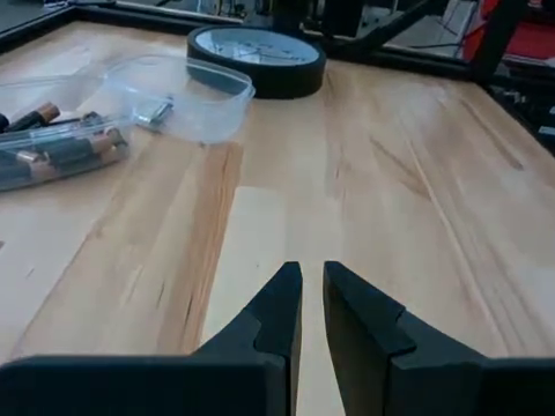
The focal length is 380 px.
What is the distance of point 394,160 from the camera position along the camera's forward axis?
39.1 cm

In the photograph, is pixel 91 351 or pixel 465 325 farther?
pixel 465 325

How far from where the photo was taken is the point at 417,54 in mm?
667

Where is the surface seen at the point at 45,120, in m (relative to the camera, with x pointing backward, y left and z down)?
(-0.325, 0.201, -0.076)

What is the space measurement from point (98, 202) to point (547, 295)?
13.05 inches

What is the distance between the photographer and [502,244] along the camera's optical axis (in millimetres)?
302

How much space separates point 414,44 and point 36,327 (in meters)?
0.751

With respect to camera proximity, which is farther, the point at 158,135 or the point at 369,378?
the point at 158,135

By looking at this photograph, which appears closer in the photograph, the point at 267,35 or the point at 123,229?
the point at 123,229

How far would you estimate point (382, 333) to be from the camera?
6.4 centimetres

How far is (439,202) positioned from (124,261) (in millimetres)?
267

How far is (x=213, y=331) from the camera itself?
0.679 feet

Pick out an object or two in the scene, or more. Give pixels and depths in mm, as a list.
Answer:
- clock [258,57]: 487 mm

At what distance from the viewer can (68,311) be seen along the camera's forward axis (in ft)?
0.670

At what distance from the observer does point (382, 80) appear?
58.3 centimetres

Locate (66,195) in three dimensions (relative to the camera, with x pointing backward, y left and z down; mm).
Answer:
(-279, 158, -9)

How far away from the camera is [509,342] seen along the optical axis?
8.93 inches
